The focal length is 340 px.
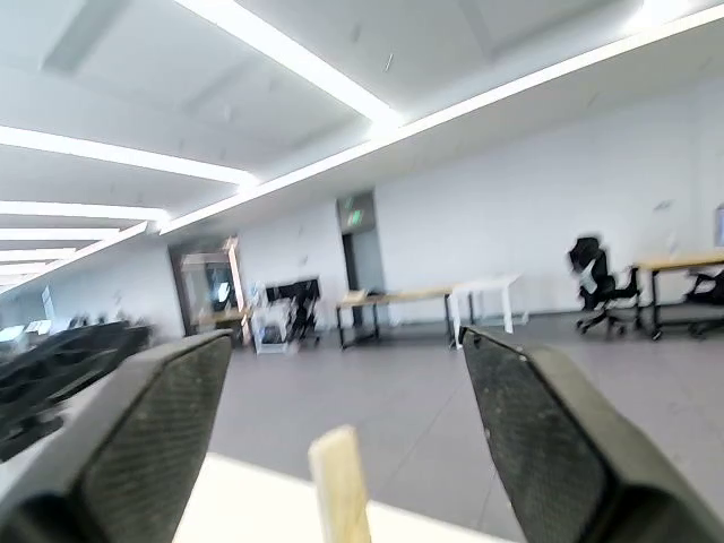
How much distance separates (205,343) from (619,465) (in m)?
0.08

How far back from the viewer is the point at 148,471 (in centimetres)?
6.4

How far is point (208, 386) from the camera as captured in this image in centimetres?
8.2

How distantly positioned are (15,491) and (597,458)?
8.7 centimetres

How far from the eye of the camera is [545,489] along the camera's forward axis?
2.55 inches

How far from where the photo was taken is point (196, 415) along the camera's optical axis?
7.7cm

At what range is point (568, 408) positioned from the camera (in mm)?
59

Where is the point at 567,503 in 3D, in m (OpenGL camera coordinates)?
(0.037, -0.035, -0.059)

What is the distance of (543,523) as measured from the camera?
66mm

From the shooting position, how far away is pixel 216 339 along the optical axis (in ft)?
0.28

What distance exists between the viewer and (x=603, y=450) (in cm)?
5.3

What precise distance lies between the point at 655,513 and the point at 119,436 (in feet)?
0.27

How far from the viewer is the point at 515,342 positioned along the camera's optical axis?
7.4 centimetres

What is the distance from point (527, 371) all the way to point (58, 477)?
0.08 meters

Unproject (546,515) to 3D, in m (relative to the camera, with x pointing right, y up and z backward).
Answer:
(0.036, -0.040, -0.065)

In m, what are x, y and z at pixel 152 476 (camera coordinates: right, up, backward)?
(-0.038, -0.033, -0.064)
